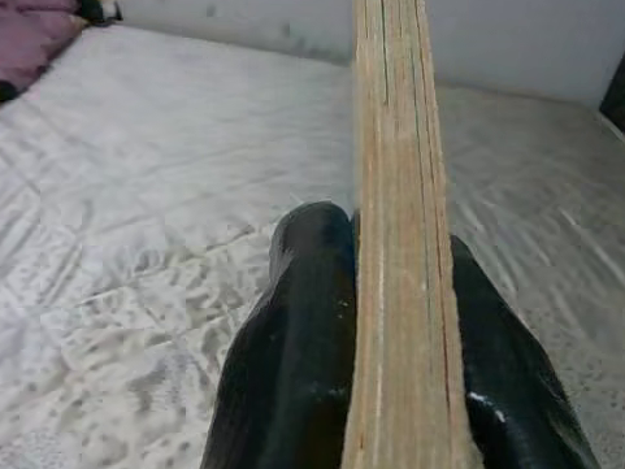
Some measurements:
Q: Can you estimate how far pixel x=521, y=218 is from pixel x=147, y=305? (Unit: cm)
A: around 59.2 cm
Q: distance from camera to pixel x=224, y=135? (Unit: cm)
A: around 89.9 cm
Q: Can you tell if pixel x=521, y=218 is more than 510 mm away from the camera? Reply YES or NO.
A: YES
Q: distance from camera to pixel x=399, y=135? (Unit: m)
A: around 0.077 m
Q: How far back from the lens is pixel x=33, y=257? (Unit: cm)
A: around 60.3 cm
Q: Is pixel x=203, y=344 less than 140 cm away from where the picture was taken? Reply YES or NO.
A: YES
